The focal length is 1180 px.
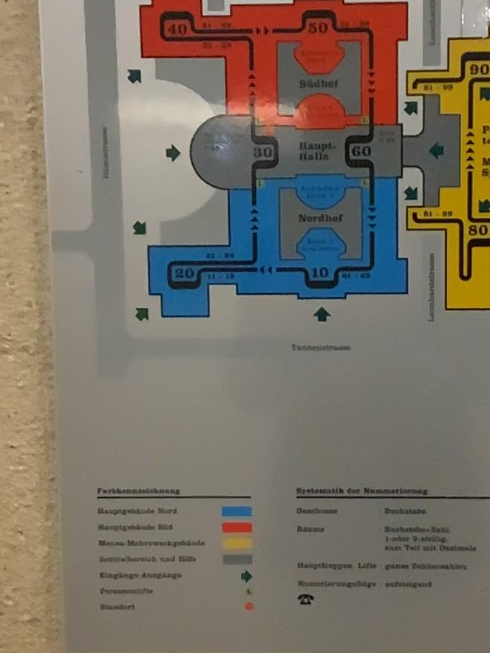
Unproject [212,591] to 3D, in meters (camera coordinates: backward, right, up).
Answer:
(-0.92, -0.02, -0.20)

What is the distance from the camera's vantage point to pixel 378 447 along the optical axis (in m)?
0.89

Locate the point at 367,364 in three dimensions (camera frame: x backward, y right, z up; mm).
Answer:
(-881, 92, -28)

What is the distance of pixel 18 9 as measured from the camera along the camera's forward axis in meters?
0.89

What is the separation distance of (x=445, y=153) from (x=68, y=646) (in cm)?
48

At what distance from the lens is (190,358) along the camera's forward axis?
0.90m

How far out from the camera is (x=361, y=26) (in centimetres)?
85

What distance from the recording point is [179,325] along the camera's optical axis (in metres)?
0.89

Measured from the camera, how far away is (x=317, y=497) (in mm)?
901

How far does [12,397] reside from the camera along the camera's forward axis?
93cm

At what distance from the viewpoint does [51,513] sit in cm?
94

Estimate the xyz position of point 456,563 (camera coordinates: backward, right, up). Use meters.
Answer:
(-0.89, 0.16, -0.18)

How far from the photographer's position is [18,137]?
2.95ft
